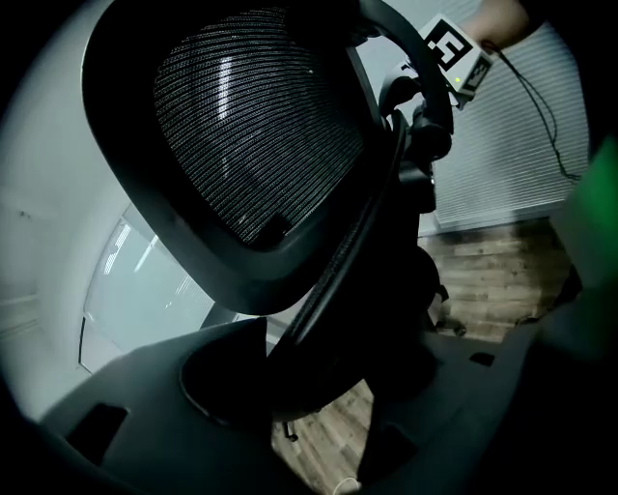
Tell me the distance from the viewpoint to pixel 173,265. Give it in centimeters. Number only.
112.6
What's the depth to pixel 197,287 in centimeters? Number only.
124.0
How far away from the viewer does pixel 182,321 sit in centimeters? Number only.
109.0
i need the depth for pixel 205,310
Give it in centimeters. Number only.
122.7
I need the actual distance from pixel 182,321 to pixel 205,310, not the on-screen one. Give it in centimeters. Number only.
26.3
